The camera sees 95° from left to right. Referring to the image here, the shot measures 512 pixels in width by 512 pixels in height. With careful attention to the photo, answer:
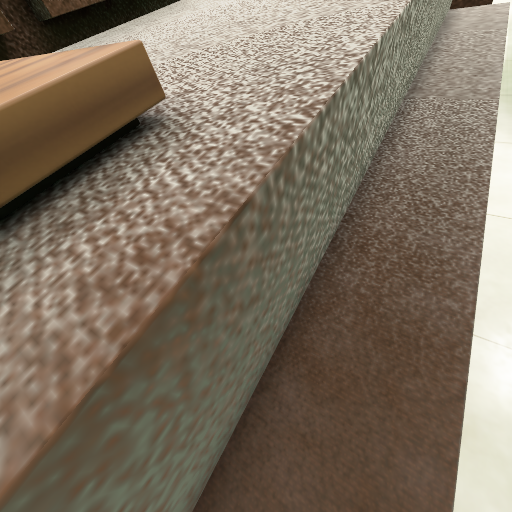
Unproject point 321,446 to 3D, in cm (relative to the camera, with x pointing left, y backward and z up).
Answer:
(-4.4, -15.8, -12.8)

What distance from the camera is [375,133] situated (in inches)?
11.15

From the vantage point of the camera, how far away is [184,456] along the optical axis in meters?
0.116

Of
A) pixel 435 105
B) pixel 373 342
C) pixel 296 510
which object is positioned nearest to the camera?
pixel 296 510

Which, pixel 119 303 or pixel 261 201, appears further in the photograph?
pixel 261 201

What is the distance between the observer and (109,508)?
7.9cm

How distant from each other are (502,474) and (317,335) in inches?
26.16

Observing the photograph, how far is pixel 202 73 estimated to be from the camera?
21.0 centimetres

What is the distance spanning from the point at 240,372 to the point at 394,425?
111 millimetres

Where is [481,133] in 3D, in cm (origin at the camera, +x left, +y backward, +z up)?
(-30.5, -31.7, 16.6)

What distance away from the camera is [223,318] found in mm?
105

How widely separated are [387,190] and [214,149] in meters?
0.248

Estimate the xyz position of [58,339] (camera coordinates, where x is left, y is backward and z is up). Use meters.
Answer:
(0.059, -0.070, -0.025)

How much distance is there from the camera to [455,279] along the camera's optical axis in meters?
0.207

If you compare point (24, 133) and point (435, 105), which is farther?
point (435, 105)

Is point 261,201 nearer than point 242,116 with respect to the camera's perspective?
Yes

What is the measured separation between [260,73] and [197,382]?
0.212 meters

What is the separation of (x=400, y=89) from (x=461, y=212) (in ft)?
0.724

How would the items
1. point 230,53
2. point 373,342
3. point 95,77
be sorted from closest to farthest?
point 95,77 < point 373,342 < point 230,53

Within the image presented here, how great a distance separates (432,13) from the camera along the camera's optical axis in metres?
0.380

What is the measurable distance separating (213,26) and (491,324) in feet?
3.096

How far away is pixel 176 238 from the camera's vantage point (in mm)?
86

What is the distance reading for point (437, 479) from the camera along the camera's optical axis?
0.139 m
